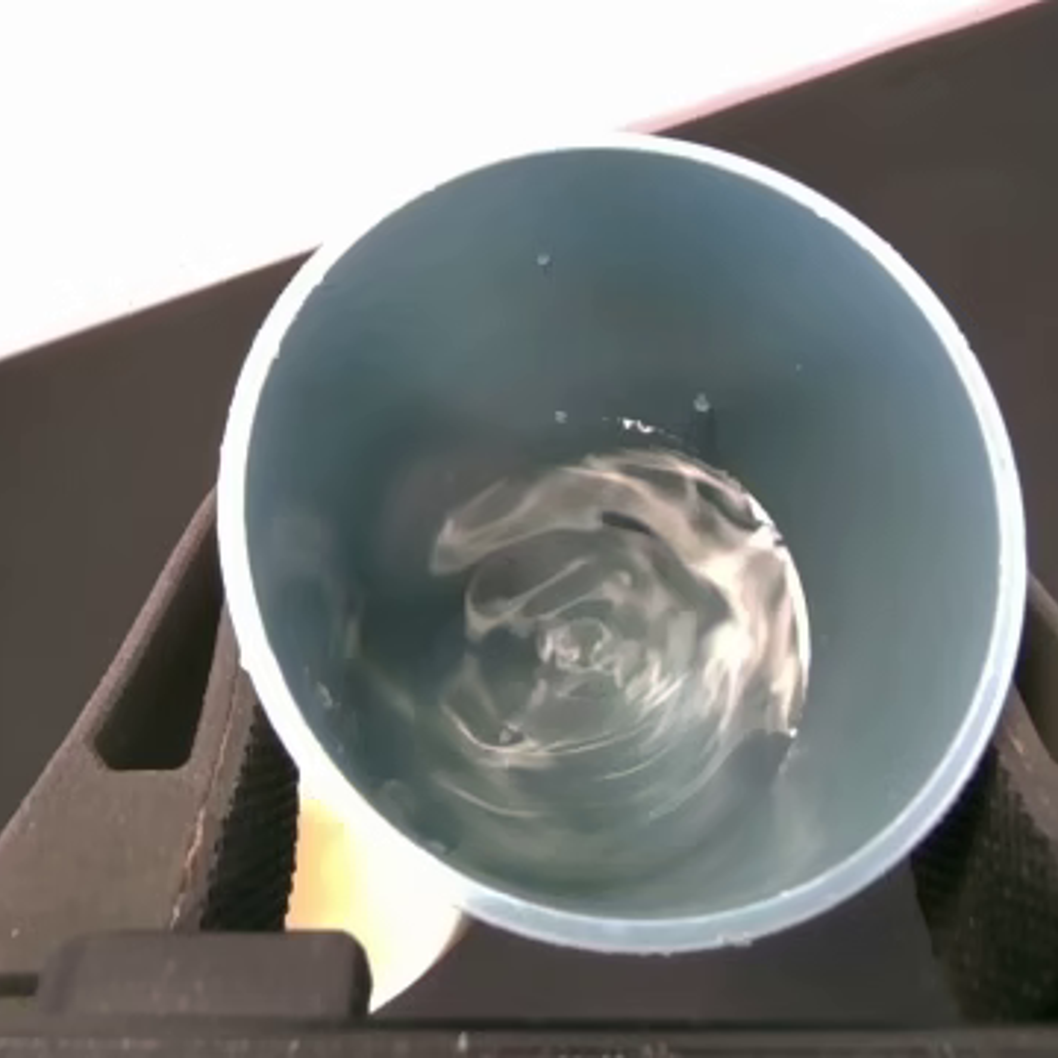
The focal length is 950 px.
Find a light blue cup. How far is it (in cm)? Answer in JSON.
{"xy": [615, 283], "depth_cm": 10.7}
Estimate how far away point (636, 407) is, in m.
0.125
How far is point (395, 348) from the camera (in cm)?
10.4
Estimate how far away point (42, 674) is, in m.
0.408
